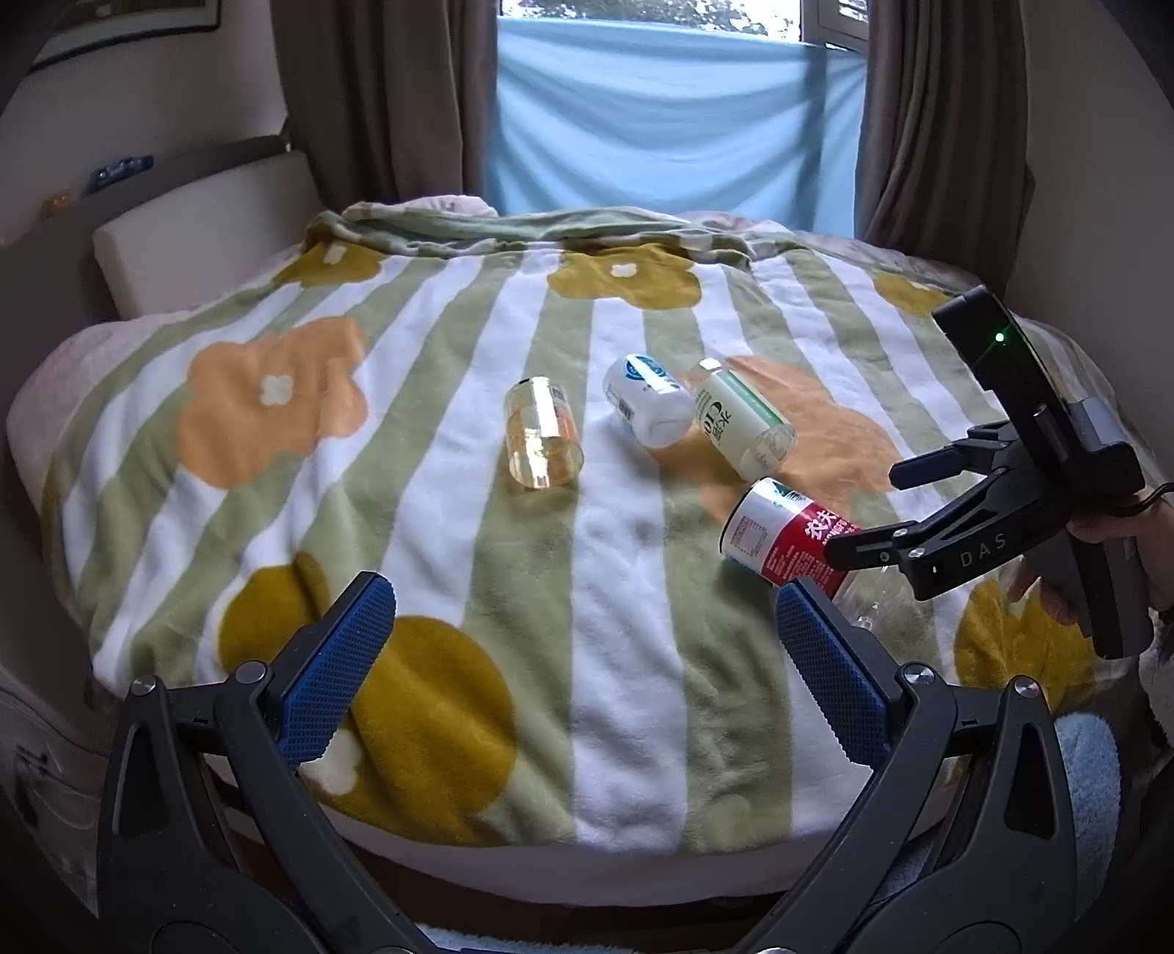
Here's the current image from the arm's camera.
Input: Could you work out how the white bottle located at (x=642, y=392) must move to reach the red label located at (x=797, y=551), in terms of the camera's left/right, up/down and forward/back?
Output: right 0.083 m / down 0.111 m / back 0.125 m
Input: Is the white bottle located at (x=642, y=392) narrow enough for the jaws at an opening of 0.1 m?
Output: yes
